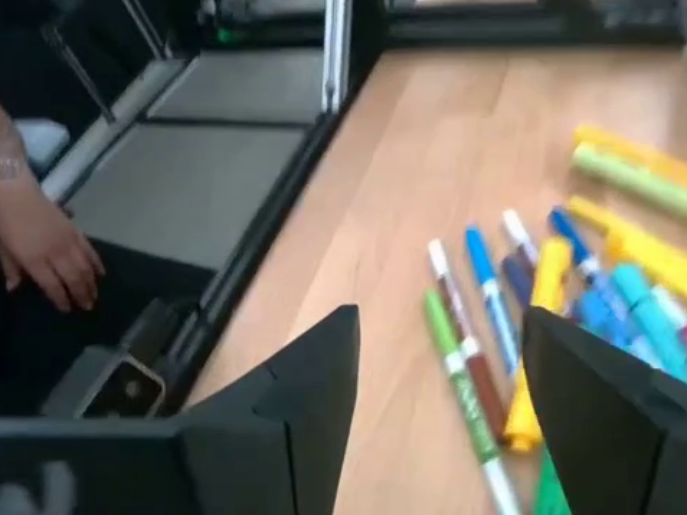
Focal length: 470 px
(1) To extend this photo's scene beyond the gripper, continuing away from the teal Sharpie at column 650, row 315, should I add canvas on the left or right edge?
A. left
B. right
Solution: A.
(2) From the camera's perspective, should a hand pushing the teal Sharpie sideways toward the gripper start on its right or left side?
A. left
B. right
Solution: B.
